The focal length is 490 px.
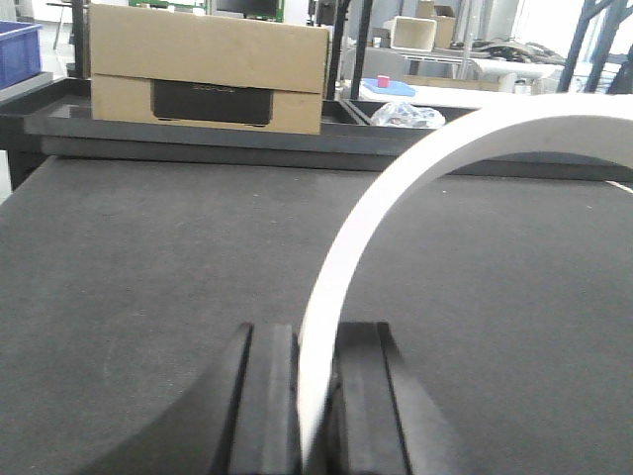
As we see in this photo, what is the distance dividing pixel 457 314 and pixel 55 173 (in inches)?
29.08

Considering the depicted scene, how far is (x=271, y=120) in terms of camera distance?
1.029m

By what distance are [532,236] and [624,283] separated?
0.161 m

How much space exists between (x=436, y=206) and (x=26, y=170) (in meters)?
1.147

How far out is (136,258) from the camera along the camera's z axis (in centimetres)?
65.3

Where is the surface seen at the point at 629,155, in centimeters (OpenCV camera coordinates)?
(9.3, -1.8, 14.0)

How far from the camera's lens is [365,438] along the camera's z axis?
7.4cm

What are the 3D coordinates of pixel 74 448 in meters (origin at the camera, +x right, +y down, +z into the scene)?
(-0.178, 0.179, 0.383)

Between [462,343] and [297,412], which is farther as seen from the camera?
[462,343]

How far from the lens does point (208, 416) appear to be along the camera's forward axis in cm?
7.8

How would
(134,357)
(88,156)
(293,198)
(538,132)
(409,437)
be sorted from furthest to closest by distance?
(88,156) → (293,198) → (134,357) → (538,132) → (409,437)

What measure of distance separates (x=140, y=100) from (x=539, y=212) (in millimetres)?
812

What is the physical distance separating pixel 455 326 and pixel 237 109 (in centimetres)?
63.7

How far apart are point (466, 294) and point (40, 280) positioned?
1.758ft

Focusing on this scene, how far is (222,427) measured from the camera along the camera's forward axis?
7.6cm

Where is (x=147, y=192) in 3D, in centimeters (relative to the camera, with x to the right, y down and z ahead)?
(-27.4, -4.5, 85.9)

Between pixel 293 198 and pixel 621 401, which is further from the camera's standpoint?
pixel 293 198

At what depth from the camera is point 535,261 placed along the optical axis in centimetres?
76.3

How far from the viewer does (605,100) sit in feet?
0.441

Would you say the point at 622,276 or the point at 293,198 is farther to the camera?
the point at 293,198

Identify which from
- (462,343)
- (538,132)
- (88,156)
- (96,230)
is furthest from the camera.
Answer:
(88,156)

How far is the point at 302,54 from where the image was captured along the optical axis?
990mm

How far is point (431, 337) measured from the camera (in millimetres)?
560
